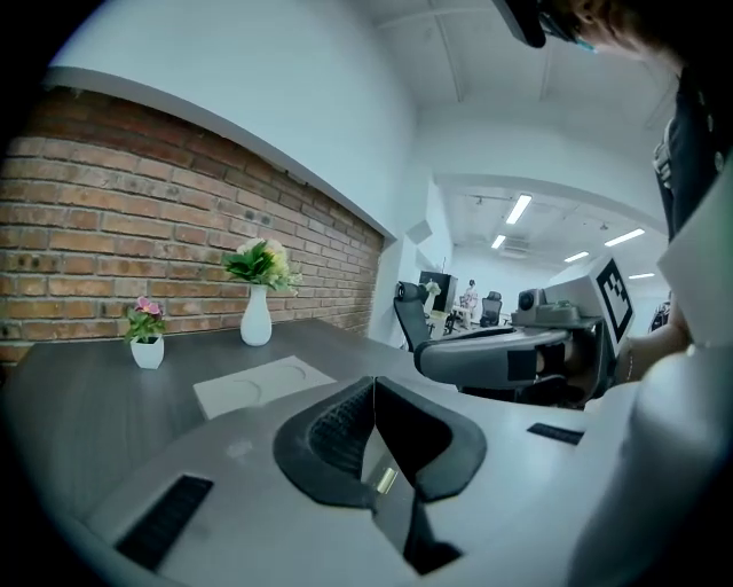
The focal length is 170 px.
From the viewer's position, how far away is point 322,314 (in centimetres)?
102.3

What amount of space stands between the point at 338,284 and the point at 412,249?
3.126ft

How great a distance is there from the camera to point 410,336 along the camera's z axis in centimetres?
122.9

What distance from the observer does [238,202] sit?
500 mm

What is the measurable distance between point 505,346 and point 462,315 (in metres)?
5.26

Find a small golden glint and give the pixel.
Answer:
[387, 480]

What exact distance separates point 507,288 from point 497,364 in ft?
18.64

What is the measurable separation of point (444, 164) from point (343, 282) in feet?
4.79

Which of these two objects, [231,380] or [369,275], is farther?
[369,275]

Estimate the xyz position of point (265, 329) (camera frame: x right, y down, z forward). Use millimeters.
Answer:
(-344, 121, 519)

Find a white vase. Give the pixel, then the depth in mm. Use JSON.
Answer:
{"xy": [254, 317], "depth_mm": 493}

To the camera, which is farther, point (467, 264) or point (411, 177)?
point (467, 264)

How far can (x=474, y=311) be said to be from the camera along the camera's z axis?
4573mm

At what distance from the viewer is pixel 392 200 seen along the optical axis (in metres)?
1.28

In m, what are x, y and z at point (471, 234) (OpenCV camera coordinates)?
(3.058, -1.764, 4.594)

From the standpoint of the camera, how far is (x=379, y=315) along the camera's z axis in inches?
61.04

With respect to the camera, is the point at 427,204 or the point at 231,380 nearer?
the point at 231,380

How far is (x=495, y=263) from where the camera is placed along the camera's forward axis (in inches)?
171.82

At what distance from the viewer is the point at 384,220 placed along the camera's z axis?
122.2 cm
